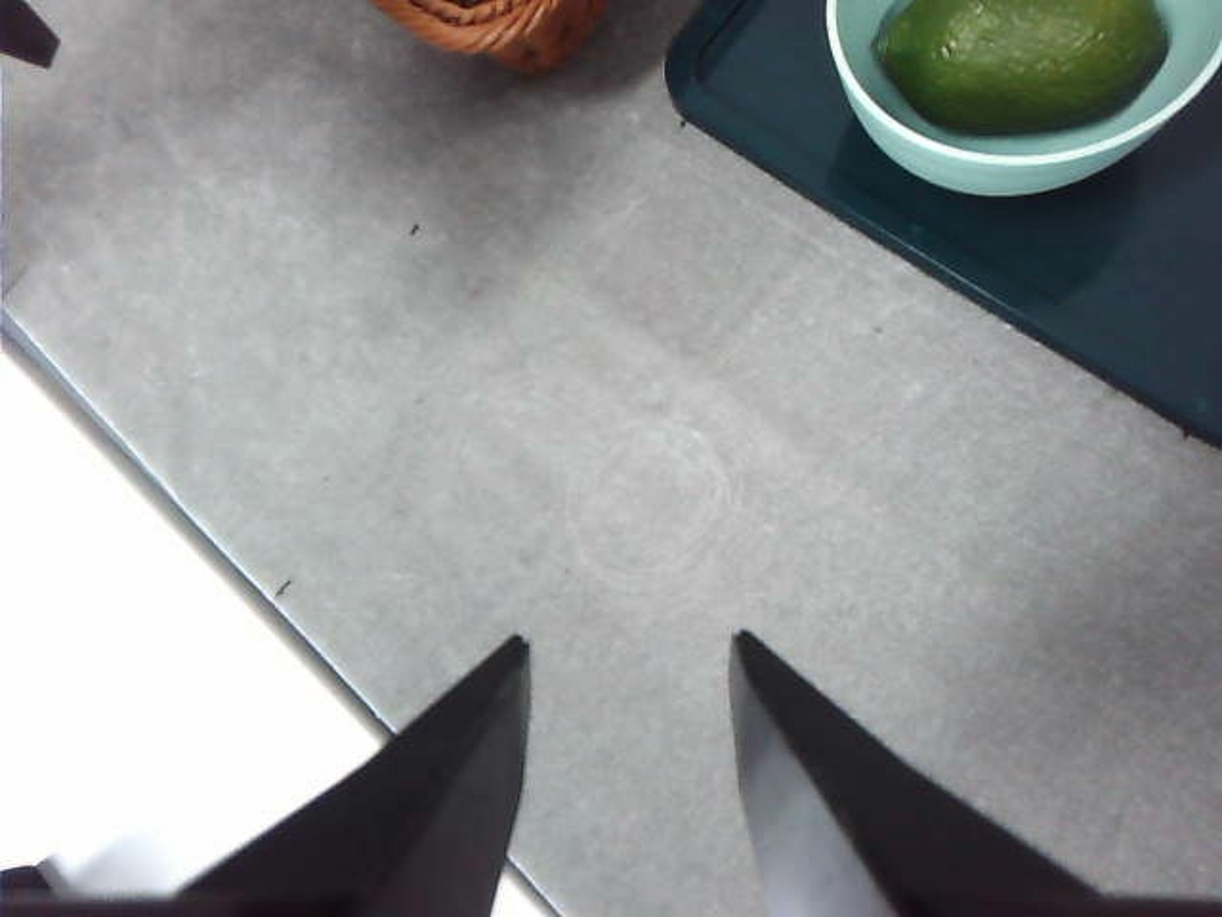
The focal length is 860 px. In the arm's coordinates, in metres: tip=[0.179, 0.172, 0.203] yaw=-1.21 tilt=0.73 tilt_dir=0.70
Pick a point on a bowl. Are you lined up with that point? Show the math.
Bowl: at (955, 169)
Spot straight below the gripper: (776, 707)
Gap right in the image ≈ 0.068 m
Gap up in the image ≈ 0.161 m
Image right, in the arm's axes = (cos(yaw), sin(yaw)) = (cos(-1.21), sin(-1.21)) = (0.353, -0.936)
Image up, in the arm's axes = (-sin(yaw), cos(yaw)) = (0.936, 0.353)
Move = gap right × image right + gap up × image up = 0.068 × (0.353, -0.936) + 0.161 × (0.936, 0.353) = (0.175, -0.007) m
Goal = tip + move = (0.179, 0.172) + (0.175, -0.007) = (0.354, 0.165) m
Distance to move = √(0.175² + (-0.007)²) = 0.175 m
Lined up (within 0.02 m)? 0.175 ≥ 0.02, so no
